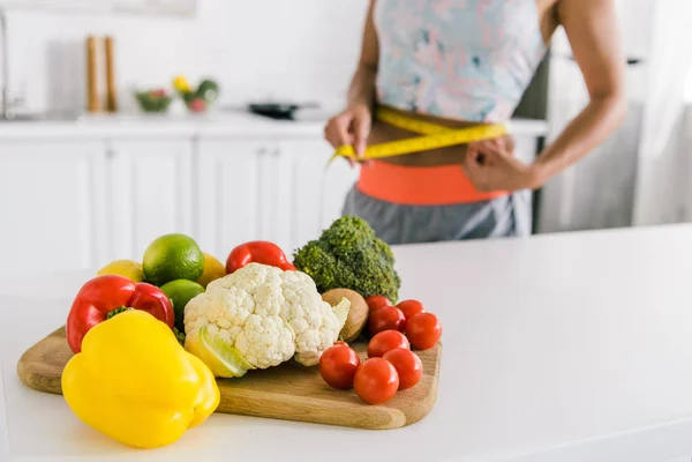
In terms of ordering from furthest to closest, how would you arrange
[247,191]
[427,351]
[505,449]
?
1. [247,191]
2. [427,351]
3. [505,449]

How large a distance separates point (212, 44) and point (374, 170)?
87.0 inches

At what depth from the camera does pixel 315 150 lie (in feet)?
11.0

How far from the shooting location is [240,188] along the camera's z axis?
325 centimetres

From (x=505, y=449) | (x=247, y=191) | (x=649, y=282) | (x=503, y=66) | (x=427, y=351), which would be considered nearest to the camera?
(x=505, y=449)

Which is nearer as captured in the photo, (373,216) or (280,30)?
(373,216)

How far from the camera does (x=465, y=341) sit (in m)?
1.08

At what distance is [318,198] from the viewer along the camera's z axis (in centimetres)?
342

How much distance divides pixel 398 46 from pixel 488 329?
81cm

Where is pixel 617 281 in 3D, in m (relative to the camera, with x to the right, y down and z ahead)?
(0.49, 0.09, 1.41)

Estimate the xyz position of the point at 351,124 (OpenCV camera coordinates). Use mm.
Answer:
(11, -227, 1673)

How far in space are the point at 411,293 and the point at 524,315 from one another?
20 cm

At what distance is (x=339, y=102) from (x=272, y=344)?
3.27 metres

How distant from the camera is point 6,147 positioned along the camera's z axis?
2.86 meters

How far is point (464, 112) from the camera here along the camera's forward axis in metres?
1.69

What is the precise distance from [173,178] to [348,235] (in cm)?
215

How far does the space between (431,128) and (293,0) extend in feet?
7.68

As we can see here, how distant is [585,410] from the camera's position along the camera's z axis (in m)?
0.86

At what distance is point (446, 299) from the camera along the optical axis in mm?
1278

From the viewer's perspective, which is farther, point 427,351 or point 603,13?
point 603,13

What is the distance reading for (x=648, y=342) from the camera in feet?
3.58

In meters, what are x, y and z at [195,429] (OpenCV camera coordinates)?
(-0.15, 0.20, 0.80)

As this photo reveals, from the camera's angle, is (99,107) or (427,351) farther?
(99,107)
